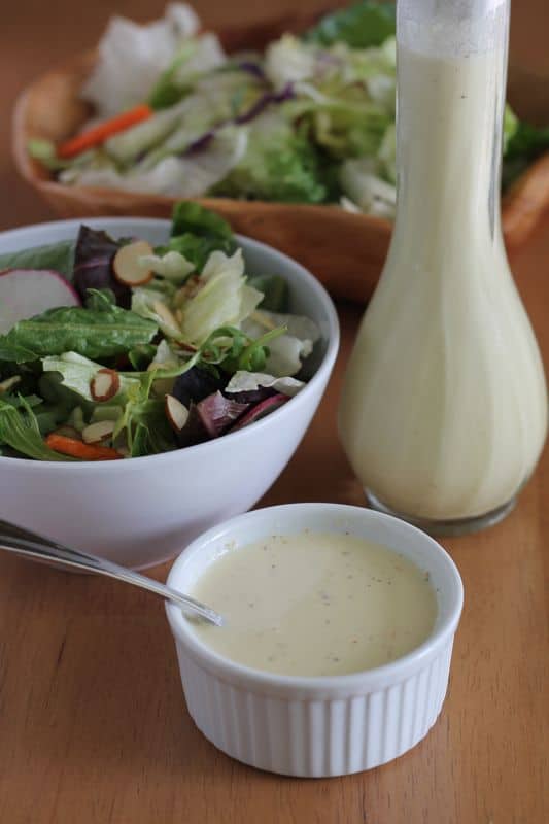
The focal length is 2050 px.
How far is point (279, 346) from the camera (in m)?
0.79
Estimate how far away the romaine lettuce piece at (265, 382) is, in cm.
75.2
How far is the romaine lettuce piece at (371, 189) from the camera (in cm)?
93.4
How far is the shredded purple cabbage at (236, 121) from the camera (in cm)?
98.4
